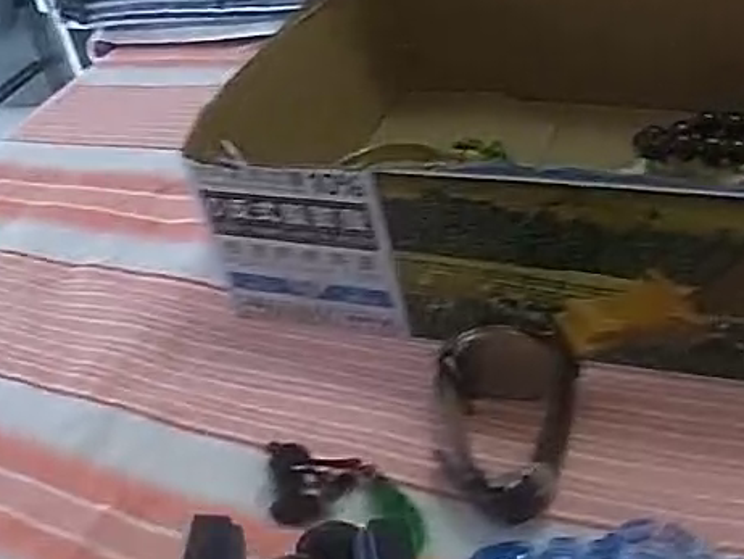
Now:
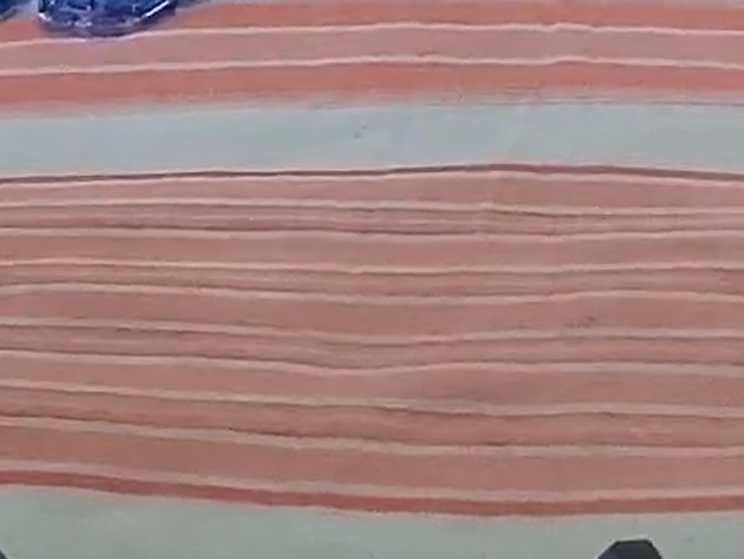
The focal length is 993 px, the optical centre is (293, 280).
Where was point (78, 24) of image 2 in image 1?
out of view
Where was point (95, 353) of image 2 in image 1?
out of view
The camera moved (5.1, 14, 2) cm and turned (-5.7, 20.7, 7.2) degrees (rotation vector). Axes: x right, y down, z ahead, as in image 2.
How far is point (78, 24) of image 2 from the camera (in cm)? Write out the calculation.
In image 1: out of view, so can't triangulate
Depth: about 26.6 cm
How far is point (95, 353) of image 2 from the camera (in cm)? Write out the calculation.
In image 1: out of view, so can't triangulate
Depth: about 17.5 cm
